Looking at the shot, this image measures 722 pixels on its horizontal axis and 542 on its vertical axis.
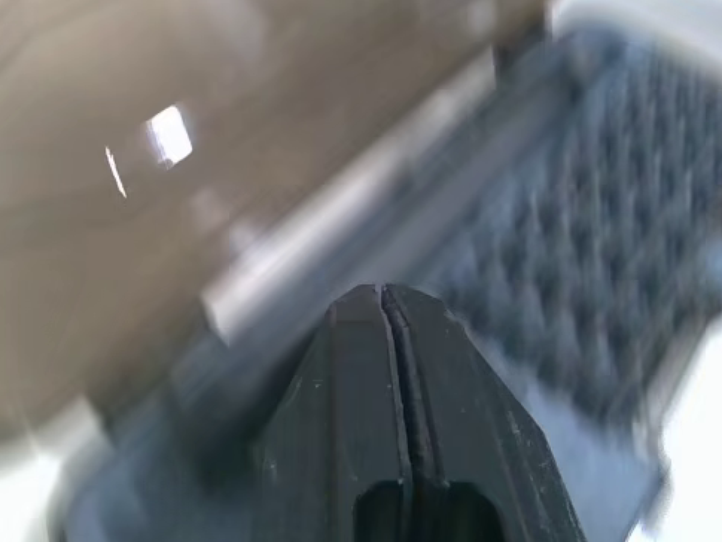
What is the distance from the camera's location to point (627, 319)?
0.14 m

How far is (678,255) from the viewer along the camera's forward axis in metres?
0.15

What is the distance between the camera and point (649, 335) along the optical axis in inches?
5.49

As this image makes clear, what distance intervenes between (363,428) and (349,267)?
0.08 m

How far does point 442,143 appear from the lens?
17.4 cm

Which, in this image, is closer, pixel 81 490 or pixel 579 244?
pixel 81 490

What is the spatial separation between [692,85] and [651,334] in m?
0.10

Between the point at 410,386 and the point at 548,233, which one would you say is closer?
the point at 410,386

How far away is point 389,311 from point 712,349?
0.10 m

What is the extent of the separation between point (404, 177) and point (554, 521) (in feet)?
0.38

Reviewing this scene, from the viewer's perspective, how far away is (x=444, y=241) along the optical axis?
0.15 m

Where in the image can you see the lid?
(148,122)

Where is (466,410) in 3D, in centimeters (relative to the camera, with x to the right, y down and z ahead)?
(1.1, 1.5, 6.6)

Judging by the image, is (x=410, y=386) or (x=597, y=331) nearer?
(x=410, y=386)

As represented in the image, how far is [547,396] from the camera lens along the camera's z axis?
0.12 metres

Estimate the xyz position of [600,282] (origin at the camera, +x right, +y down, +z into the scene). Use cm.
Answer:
(5.8, 0.3, 14.6)

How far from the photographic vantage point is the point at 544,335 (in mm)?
133

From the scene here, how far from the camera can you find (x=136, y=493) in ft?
0.36
